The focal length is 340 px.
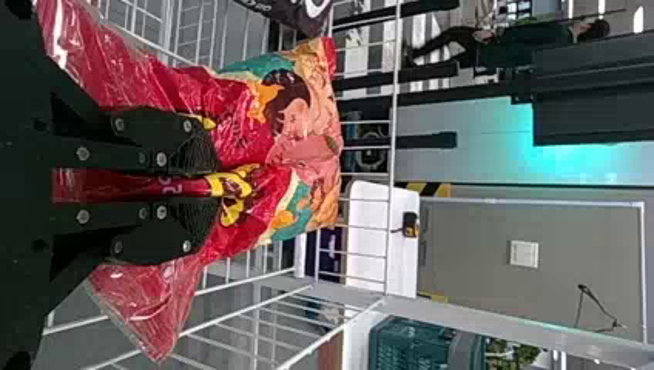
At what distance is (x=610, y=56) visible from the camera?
0.994m

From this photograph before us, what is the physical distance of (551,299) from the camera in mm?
1577

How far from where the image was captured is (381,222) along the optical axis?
89.7 cm

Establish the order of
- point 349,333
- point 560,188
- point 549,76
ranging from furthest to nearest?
point 560,188 > point 549,76 > point 349,333

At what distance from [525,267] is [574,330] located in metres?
1.601

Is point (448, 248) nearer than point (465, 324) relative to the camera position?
No

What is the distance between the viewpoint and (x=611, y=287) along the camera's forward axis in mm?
1474

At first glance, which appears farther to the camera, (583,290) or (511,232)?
(511,232)

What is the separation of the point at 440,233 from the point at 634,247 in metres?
0.827

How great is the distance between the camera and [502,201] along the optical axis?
1.680 metres

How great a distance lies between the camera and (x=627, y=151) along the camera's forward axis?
1.503 metres

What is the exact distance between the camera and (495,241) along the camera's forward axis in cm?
172.0

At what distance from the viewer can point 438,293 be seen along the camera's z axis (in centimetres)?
183.9

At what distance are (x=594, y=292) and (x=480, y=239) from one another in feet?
1.703

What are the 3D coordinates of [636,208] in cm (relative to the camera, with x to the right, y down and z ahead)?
(133.4, 11.1, 145.6)

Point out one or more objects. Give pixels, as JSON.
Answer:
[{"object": "red bag", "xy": [289, 139]}]

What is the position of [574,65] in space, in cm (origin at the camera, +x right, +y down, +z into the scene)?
(76.9, -37.5, 105.2)

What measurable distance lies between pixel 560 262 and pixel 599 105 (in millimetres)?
870
